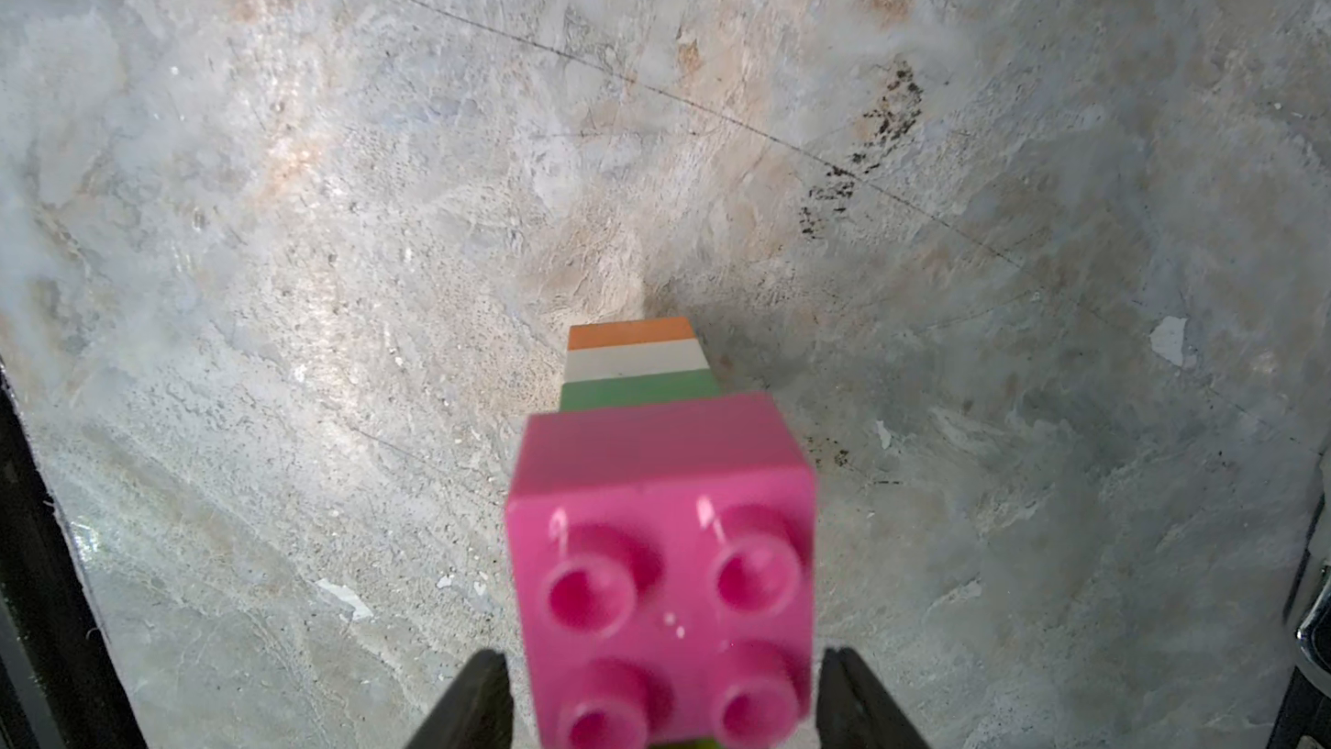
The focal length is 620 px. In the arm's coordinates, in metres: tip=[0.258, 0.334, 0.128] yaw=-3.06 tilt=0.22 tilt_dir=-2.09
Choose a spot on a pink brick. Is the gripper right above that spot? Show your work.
Pink brick: at (661, 505)
Where the gripper would land: (615, 380)
Error right in the image: about -0.002 m
Error up in the image: about 0.039 m, ignoring height (the point only appears below the landing spot because of the viewpoint)
Image right, in the arm's axes = (cos(yaw), sin(yaw)) = (cos(-3.06), sin(-3.06)) = (-0.997, -0.082)
Image up, in the arm's axes = (-sin(yaw), cos(yaw)) = (0.082, -0.997)
Move = error right * image right + error up * image up = -0.002 * (-0.997, -0.082) + 0.039 * (0.082, -0.997) = (0.005, -0.039) m
New position = tip + move = (0.258, 0.334) + (0.005, -0.039) = (0.263, 0.295) m
Length of the move = sqrt(0.005^2 + (-0.039)^2) = 0.039 m
Lined up (within 0.02 m)? 0.039 >= 0.02, so no
